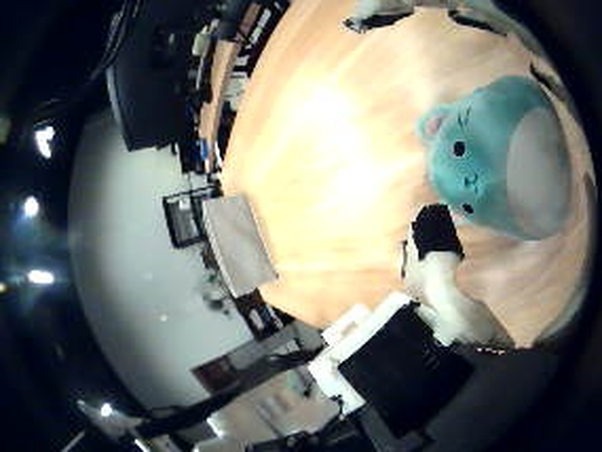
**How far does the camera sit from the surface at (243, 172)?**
538 mm

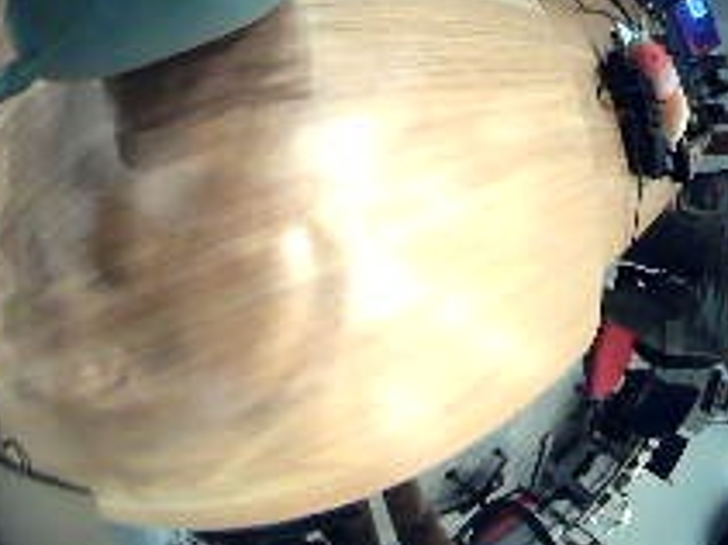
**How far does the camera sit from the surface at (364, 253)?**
117 mm

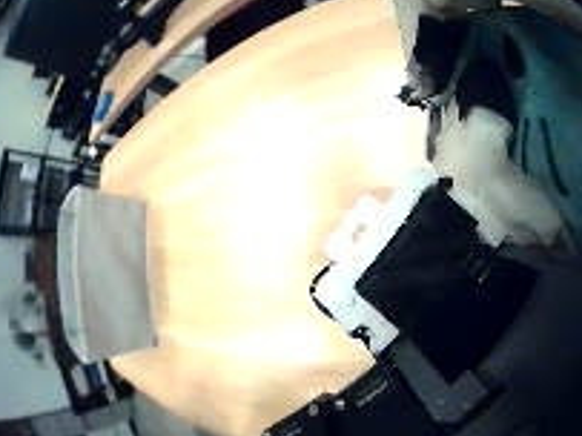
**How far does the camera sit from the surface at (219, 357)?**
296 mm

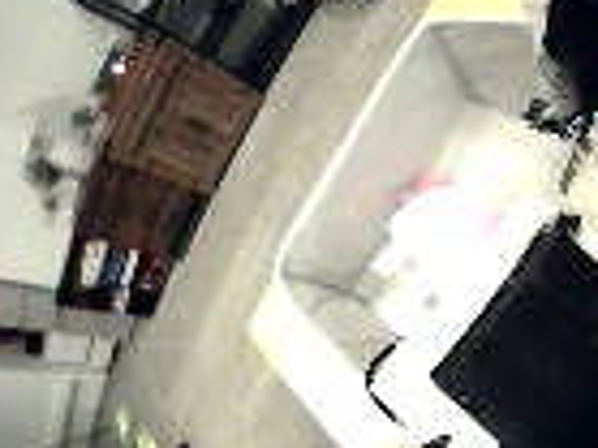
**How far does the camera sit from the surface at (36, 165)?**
1803 mm

